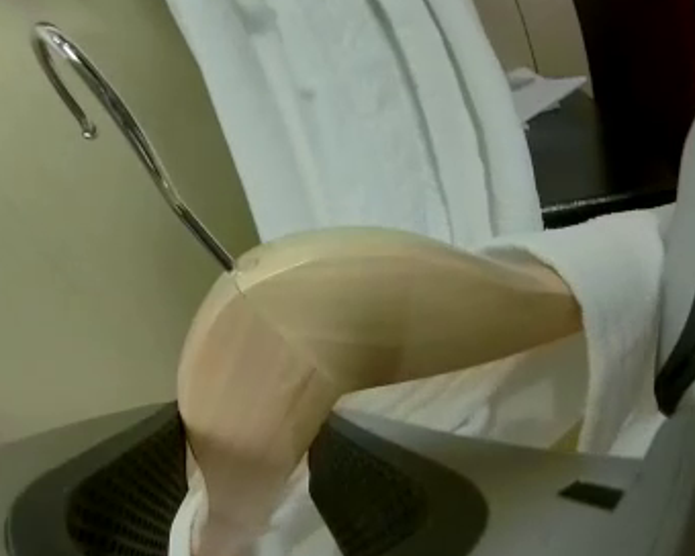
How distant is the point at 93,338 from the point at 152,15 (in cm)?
44.1

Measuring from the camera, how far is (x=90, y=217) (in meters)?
0.235

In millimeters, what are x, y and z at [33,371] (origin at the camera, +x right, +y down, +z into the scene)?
(-275, 96, 183)

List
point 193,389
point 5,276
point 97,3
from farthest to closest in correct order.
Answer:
1. point 97,3
2. point 5,276
3. point 193,389

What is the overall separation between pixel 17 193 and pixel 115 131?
131mm

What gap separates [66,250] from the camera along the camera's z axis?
21.3cm

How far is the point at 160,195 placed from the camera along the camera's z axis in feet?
1.009

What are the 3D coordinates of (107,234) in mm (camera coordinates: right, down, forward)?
(-244, -43, 251)

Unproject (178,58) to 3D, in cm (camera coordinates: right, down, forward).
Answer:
(-21.7, -31.3, 32.5)

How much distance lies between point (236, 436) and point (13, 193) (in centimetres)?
29.9

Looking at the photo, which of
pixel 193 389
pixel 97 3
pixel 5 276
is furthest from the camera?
pixel 97 3

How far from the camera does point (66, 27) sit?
18.3cm

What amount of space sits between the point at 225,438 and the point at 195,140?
1.291 feet

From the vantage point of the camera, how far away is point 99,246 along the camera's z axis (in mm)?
244

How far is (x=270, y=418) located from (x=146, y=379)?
0.292 metres

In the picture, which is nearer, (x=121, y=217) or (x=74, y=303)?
(x=74, y=303)

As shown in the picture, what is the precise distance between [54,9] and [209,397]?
44.2 cm

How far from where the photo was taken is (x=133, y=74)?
267 millimetres

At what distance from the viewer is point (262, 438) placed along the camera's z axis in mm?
88

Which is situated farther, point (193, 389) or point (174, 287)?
point (174, 287)

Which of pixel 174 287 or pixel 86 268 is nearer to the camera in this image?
pixel 86 268

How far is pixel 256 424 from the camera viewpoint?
3.40 inches

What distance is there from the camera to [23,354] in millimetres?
175
